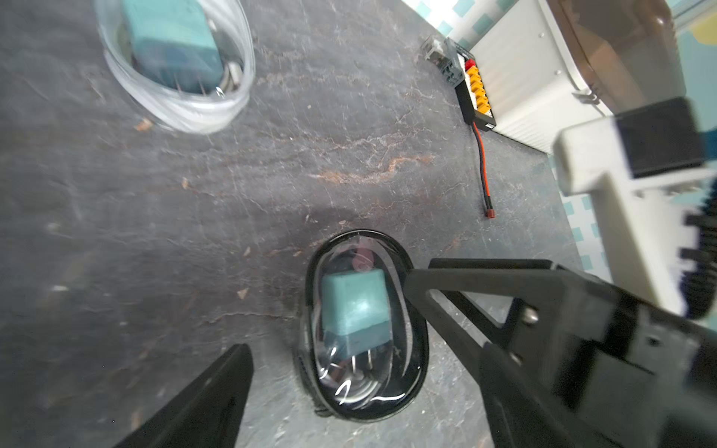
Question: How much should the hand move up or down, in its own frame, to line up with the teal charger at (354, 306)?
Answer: Down by 25 mm.

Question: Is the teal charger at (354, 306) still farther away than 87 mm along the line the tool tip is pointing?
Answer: No.

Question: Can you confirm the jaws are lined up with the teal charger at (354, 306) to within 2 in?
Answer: Yes.

